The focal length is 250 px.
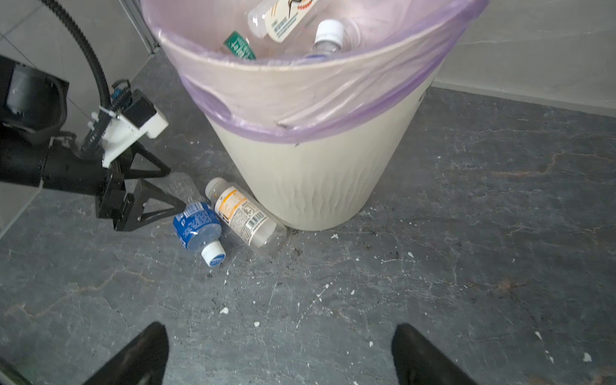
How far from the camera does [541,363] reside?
1.080 feet

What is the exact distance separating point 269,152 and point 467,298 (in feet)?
1.095

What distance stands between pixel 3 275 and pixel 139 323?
301 millimetres

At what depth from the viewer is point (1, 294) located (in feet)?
1.228

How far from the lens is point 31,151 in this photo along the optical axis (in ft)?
0.767

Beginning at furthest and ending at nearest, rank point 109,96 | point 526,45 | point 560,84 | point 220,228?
1. point 560,84
2. point 526,45
3. point 220,228
4. point 109,96

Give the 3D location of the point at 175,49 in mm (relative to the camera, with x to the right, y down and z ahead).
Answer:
(-83, -84, 146)

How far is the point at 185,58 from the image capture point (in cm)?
14.7

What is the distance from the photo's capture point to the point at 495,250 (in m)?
0.388

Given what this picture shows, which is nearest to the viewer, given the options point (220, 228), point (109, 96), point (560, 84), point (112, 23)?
point (109, 96)

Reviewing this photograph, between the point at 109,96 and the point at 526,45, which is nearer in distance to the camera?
the point at 109,96

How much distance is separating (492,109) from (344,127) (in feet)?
1.507

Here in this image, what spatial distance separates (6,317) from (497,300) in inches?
29.68

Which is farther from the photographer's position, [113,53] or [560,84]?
[113,53]

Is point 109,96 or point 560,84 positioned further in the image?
point 560,84

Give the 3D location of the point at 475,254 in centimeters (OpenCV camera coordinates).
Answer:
(23.7, 8.4, 38.6)

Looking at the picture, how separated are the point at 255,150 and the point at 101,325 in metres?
0.380

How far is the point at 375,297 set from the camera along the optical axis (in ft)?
1.191

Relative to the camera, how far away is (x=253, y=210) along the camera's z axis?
364 millimetres

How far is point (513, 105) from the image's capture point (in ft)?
1.651

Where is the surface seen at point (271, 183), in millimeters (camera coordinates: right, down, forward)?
(-42, -9, 269)

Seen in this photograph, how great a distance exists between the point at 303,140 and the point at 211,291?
11.60 inches

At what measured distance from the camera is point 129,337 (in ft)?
1.125
